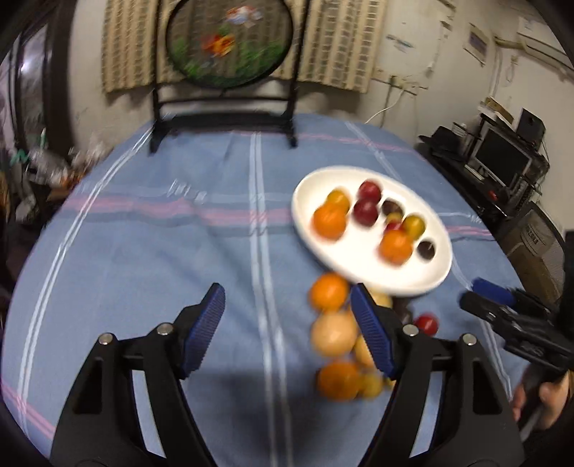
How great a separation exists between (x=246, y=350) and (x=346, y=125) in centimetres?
68.3

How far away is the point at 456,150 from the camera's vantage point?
38.81 inches

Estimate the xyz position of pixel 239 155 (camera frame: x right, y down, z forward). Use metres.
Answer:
(-0.097, -0.151, 0.430)

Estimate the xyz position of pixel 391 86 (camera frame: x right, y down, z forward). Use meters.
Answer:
(0.618, -0.834, 0.996)

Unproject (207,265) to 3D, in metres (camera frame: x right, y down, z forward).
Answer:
(-0.087, 0.041, 0.230)

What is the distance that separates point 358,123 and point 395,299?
2.183 feet

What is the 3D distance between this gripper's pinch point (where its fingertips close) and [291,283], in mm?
114

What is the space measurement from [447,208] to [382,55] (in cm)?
105.2

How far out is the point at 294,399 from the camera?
0.149m

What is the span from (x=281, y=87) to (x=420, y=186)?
2.987ft

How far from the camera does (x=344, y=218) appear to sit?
27.4 cm

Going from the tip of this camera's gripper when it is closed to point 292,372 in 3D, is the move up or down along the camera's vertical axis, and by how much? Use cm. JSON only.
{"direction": "down", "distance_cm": 9.4}

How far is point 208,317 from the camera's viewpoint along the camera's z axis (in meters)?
0.089

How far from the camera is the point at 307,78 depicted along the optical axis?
0.906 meters

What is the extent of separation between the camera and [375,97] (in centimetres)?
104.1

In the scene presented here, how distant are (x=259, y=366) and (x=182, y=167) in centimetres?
35.8

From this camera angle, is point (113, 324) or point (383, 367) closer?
point (383, 367)

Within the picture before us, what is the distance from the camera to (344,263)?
0.261 m

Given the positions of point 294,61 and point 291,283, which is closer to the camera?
point 291,283

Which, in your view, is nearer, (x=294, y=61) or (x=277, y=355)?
(x=277, y=355)

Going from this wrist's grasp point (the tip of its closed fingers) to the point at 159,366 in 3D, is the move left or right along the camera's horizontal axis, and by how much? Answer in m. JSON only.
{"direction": "left", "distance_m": 0.040}

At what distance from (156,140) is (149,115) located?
32.68 inches

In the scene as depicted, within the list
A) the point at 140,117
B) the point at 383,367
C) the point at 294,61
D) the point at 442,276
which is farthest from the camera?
the point at 140,117

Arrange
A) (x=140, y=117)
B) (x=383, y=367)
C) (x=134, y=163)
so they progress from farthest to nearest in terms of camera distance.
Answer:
(x=140, y=117) > (x=134, y=163) > (x=383, y=367)

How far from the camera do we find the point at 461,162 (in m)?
0.945

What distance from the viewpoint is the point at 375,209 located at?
0.303 meters

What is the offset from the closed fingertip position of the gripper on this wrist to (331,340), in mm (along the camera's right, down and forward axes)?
(40, 63, 43)
